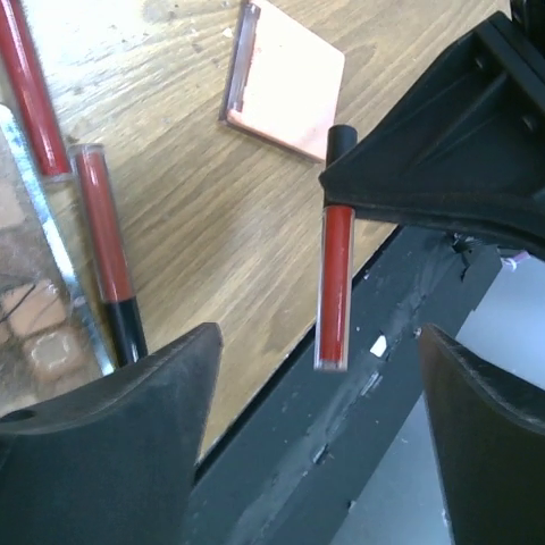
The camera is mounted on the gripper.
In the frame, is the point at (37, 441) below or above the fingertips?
In the frame, the point at (37, 441) is below the fingertips.
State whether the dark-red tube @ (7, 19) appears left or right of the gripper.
Left, that's it.
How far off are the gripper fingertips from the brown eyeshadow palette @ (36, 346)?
0.116 meters away.
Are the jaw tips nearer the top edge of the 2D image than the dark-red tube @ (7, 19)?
No.
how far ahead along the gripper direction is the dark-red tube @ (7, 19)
I'd say 0.091 meters.
